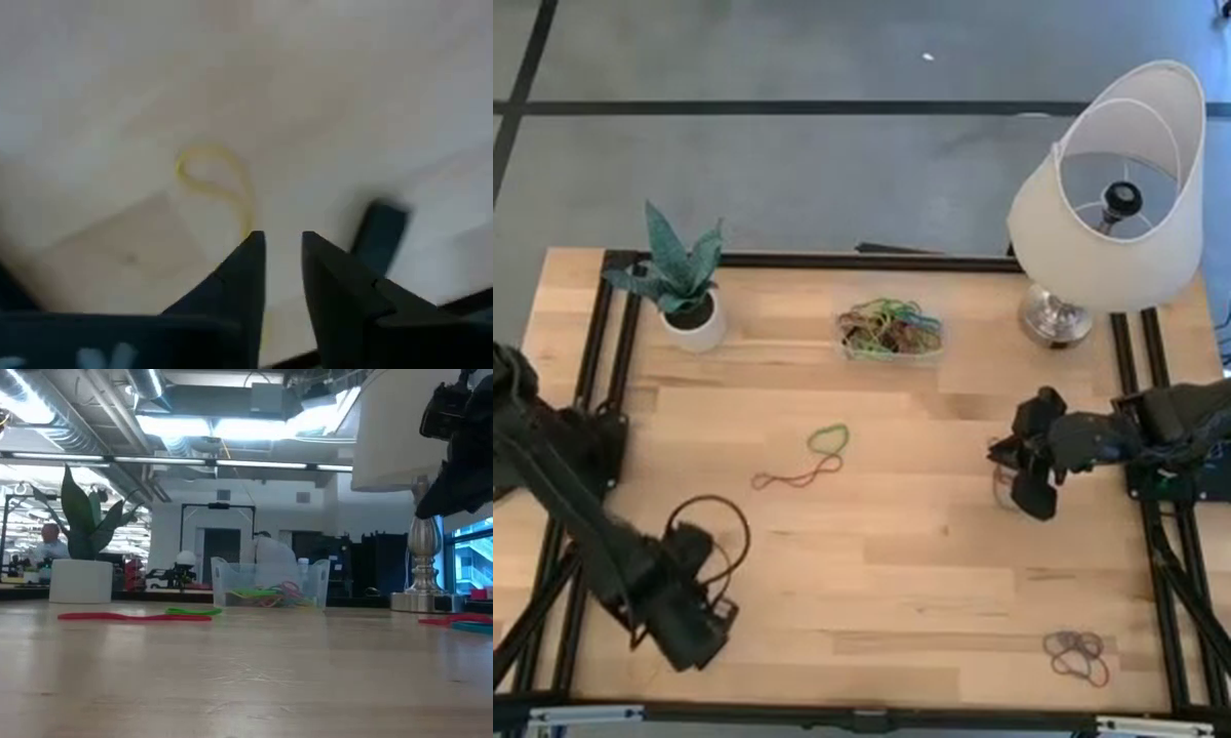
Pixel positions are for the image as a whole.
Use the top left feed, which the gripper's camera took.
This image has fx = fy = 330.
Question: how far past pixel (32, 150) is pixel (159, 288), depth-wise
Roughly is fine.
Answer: 32 millimeters

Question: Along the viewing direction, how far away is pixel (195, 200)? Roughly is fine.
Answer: 176 millimeters

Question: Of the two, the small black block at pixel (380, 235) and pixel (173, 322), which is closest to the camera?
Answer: pixel (173, 322)

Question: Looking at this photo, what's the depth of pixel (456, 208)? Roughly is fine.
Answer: 179 millimeters

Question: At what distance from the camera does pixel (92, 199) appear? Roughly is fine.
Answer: 175 millimeters

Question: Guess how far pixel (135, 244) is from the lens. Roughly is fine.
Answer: 186 millimeters

